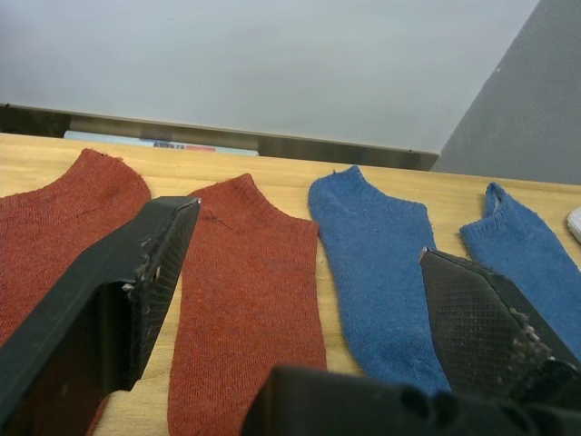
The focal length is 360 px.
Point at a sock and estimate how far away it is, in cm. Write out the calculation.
Location: (249, 315)
Edge pixels: (180, 302), (318, 313)
Apparent span = sqrt((318 - 180)^2 + (313 - 302)^2) = 138 px
Real span: about 8.2 cm
Depth = focal length * real span / apparent span = 360 * 8.2 / 138 = 21.4 cm
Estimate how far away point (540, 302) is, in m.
0.228
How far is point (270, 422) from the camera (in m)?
0.046
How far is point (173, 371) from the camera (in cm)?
18.3
